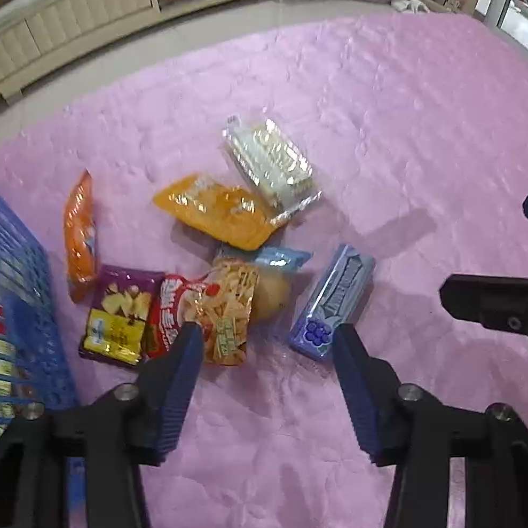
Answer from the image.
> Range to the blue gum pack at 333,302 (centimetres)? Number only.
19.9
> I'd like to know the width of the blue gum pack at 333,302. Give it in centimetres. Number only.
2.9
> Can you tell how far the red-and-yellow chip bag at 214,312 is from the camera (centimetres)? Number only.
17.8
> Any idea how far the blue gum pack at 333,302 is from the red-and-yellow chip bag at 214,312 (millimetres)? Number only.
74
